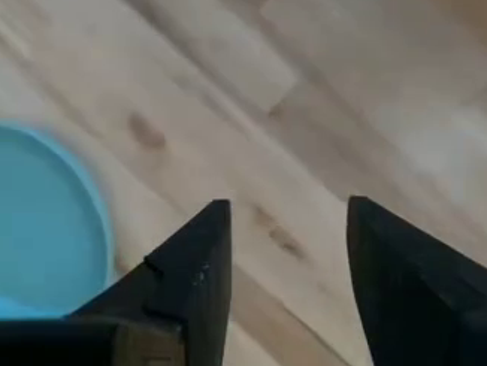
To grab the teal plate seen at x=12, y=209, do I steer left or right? Left, as far as I can tell.
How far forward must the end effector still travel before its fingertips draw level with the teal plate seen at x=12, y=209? Still 26.6 centimeters.
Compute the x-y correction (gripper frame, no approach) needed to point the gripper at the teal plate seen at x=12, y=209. Move the gripper 20.9 centimeters to the left and 14.6 centimeters down.
